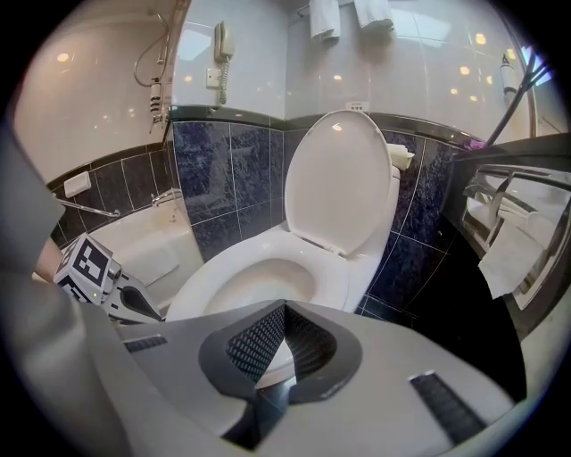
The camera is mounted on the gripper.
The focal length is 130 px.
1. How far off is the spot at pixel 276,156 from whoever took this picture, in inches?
27.9
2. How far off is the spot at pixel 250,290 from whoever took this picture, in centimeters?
42.9
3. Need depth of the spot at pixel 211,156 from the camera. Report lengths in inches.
18.3
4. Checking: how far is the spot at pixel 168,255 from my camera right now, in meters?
0.480
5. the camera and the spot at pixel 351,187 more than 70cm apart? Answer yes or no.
No
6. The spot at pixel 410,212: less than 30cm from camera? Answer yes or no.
No
